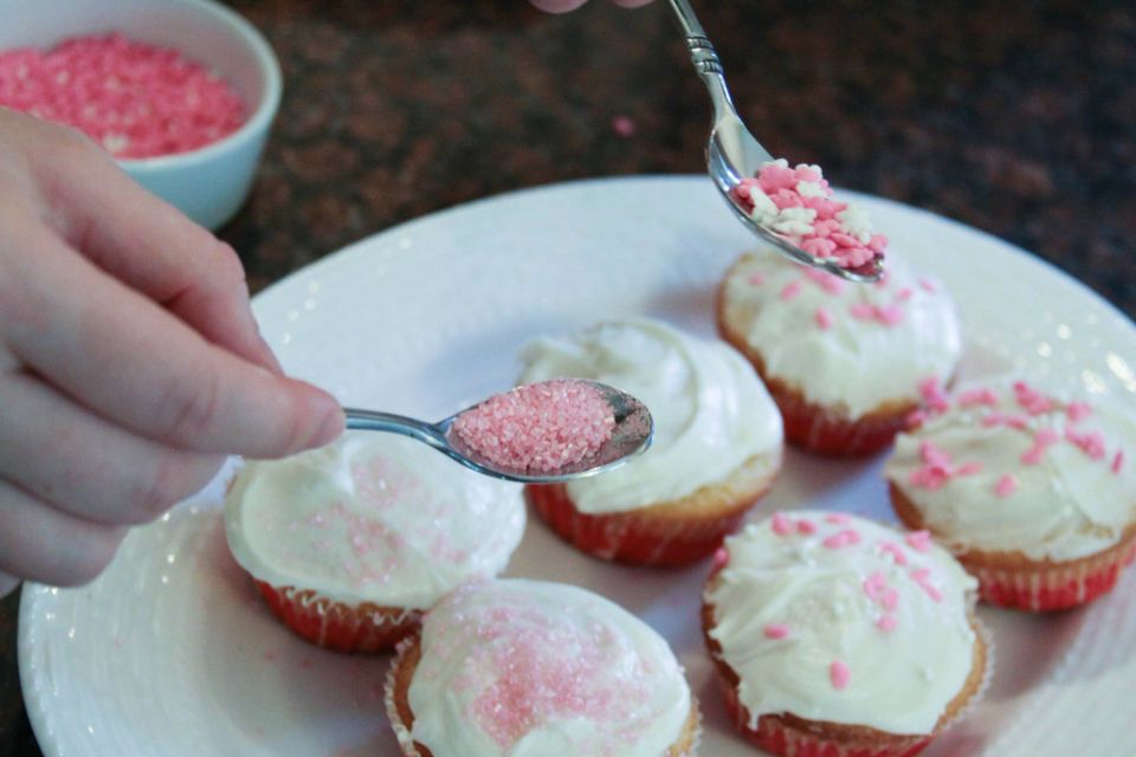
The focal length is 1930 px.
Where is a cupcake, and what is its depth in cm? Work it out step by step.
Position in the image: (367, 536)
Edges: (230, 548), (523, 522)
Apparent size = √((523 - 230)² + (548 - 522)²) = 294 px
True size ≈ 6.6 cm
Depth = focal length · true size / apparent size = 1930 · 6.6 / 294 = 43.3 cm
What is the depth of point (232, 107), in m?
0.53
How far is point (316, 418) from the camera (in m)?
0.33
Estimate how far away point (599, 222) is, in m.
0.55
